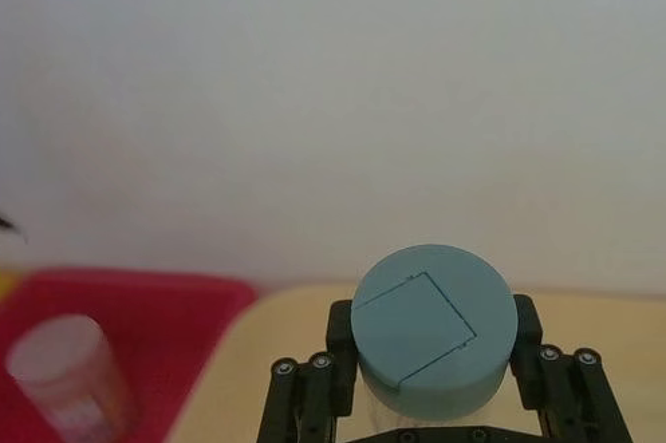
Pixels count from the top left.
Width of the teal-lidded jar at (429, 329) please. Answer in centimeters. Answer in JSON.
Answer: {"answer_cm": 4.9}
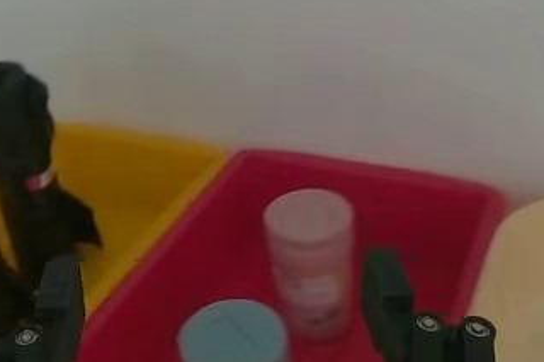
Width of the pinkish jar at (310, 259) please. Answer in centimeters. Answer in JSON.
Answer: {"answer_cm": 4.8}
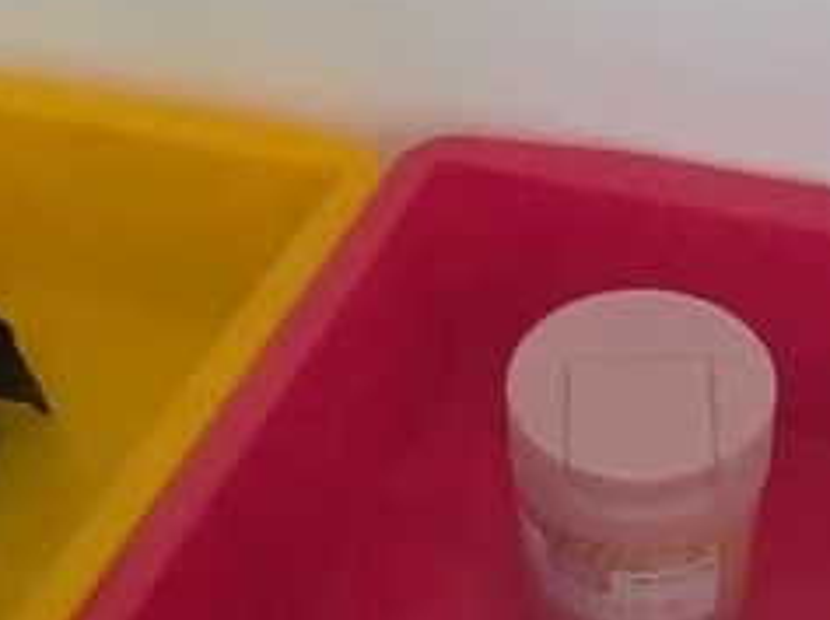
Width of the pale lid at (642, 485) please. Answer in centimeters. Answer in JSON.
Answer: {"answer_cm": 4.8}
